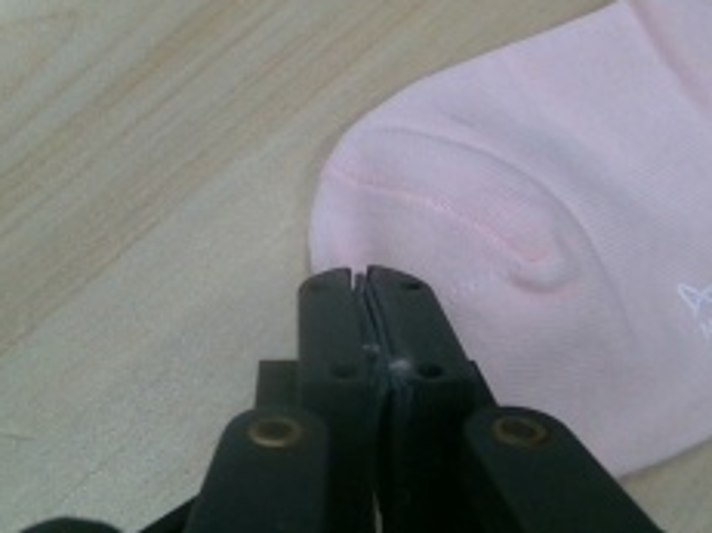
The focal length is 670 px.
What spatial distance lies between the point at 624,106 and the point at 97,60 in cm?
10.9

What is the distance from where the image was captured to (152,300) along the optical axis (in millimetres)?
114

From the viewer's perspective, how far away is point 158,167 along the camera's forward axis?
0.12 meters

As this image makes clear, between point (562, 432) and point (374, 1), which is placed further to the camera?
point (374, 1)

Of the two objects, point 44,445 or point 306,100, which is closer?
point 44,445

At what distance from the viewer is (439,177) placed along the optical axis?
0.11 meters

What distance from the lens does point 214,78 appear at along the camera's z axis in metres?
0.13

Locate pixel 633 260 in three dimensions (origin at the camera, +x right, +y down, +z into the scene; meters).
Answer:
(0.045, -0.001, 0.113)

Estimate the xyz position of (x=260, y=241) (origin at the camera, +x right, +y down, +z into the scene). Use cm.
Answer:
(-1.8, -0.4, 12.2)

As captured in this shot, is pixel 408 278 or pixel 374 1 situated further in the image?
pixel 374 1

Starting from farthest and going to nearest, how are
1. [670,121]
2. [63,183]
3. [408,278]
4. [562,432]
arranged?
[670,121], [63,183], [408,278], [562,432]

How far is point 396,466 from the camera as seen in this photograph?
77mm

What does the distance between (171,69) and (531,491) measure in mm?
107

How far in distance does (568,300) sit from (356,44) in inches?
2.83

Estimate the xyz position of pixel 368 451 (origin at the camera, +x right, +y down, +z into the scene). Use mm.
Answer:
(1, 21, 77)

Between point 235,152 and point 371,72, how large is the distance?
34 millimetres

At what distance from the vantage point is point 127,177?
4.82 inches

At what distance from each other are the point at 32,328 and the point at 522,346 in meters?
0.08

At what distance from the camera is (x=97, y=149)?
0.406ft

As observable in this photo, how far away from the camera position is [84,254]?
0.12 metres

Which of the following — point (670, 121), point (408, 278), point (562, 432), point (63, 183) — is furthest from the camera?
point (670, 121)

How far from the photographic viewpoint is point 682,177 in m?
0.14

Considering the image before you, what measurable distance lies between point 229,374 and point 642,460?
7.0 centimetres
